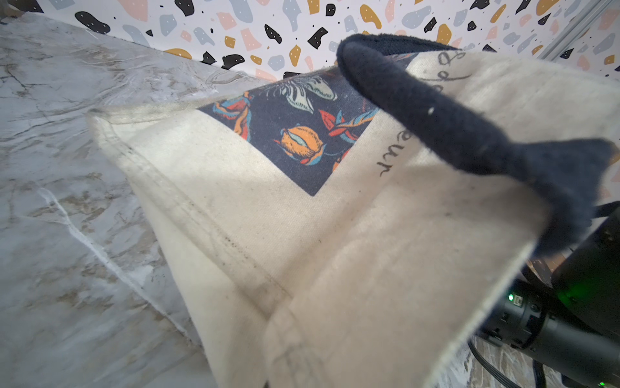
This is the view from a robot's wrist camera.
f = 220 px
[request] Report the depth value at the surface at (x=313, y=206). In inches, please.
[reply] Its depth is about 5.3 inches.
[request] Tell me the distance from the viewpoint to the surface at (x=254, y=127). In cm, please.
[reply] It's roughly 14.7 centimetres from the lens.
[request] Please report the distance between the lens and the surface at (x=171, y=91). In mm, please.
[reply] Around 364 millimetres.
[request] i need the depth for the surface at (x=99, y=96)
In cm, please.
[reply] I'd say 30.4 centimetres.
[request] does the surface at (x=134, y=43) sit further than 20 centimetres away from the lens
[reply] Yep.
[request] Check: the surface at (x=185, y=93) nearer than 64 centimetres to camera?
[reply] Yep.
